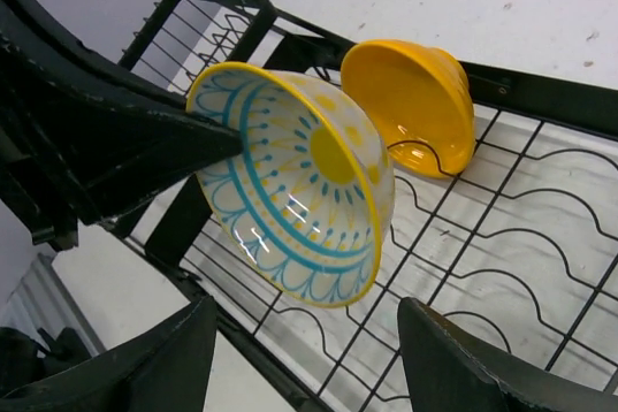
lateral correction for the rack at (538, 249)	0.166 m right
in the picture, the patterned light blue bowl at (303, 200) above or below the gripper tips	above
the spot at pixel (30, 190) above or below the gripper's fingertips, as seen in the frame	above
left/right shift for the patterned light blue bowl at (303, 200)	0.003 m left
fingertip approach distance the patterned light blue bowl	0.102 m
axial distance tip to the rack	0.129 m
